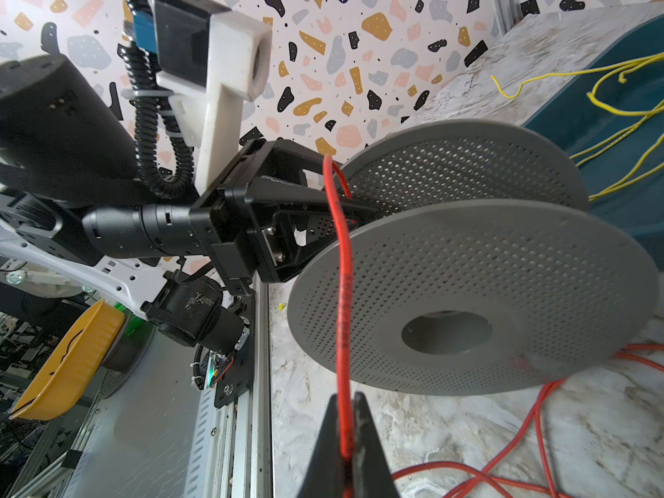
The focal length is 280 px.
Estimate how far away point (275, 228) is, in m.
0.17
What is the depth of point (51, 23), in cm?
47.6
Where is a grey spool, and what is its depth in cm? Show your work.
Location: (452, 160)
Endpoints: (342, 169), (574, 164)
Size in the image = sqrt((574 - 342)^2 + (169 - 164)^2) = 232 px
True size: about 13.1 cm
Depth = focal length * true size / size in the image = 280 * 13.1 / 232 = 15.8 cm
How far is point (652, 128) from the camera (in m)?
0.28
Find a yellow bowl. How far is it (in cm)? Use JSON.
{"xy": [57, 386], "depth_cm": 55.7}
